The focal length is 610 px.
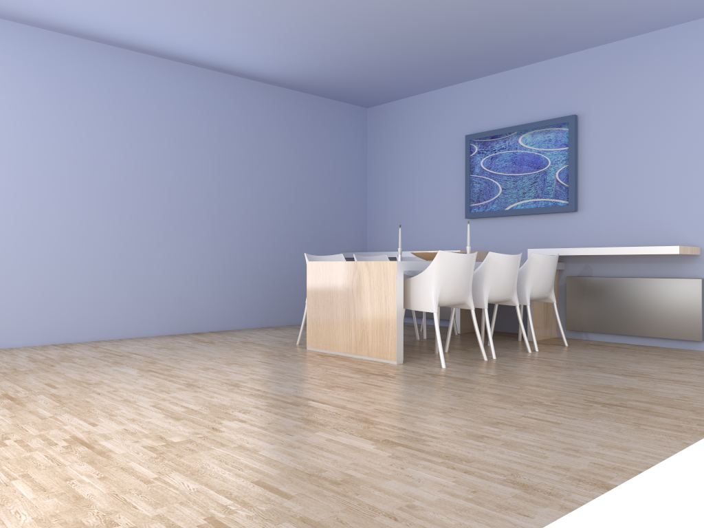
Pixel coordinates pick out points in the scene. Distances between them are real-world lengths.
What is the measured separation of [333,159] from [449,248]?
1822 mm

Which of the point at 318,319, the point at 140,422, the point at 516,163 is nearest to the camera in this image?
the point at 140,422

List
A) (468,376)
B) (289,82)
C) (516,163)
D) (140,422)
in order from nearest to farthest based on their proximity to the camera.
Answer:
(140,422) → (468,376) → (516,163) → (289,82)

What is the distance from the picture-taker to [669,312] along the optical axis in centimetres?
505

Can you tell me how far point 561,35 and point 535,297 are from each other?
90.7 inches

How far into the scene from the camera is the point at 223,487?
6.21ft

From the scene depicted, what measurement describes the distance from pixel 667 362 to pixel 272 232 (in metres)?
4.13

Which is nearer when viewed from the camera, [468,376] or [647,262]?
[468,376]

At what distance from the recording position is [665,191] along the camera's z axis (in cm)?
515

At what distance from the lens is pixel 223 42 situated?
18.0 ft

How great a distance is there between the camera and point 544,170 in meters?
5.90

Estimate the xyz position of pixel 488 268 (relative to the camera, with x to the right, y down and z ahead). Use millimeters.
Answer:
(1028, 34, 4593)

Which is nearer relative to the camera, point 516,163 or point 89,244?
point 89,244

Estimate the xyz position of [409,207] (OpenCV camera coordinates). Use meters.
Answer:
(0.69, -0.68, 7.28)

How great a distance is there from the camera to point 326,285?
15.7 feet

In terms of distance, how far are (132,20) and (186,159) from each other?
4.79 ft

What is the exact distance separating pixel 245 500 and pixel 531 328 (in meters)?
3.63

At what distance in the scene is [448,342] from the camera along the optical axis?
4.83 m

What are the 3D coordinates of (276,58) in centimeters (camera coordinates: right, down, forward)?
(-73, -200, 592)

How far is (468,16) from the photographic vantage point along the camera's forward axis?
4910 mm

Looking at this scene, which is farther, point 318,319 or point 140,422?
point 318,319

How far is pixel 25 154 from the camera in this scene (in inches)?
201

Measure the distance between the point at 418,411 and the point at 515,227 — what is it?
376 centimetres
